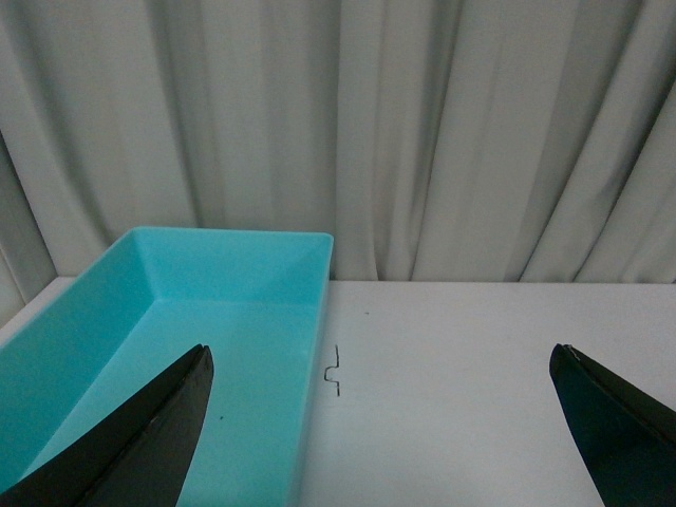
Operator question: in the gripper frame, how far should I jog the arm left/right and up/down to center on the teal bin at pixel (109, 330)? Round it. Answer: 26 cm left and 23 cm down
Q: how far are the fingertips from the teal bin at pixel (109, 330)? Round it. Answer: 45 cm
